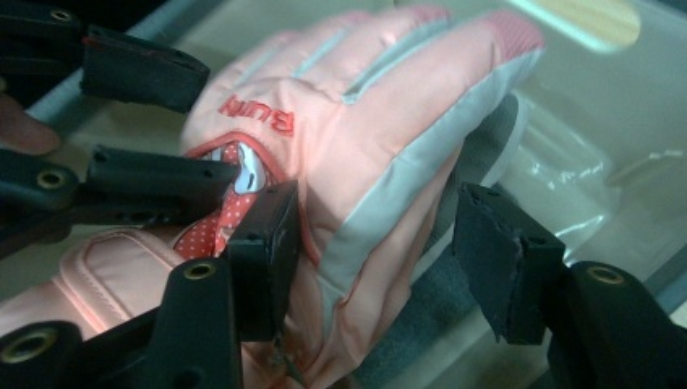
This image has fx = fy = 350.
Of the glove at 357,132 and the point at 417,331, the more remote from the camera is the point at 417,331.
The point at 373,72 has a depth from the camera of 9.1 centimetres.
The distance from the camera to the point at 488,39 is 8.8 centimetres.
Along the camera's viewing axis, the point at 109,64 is 12.2 centimetres out.
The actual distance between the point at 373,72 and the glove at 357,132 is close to 1.9 centimetres.
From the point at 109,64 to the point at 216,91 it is 5.0 centimetres.
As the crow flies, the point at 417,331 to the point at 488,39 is 13.0 centimetres.
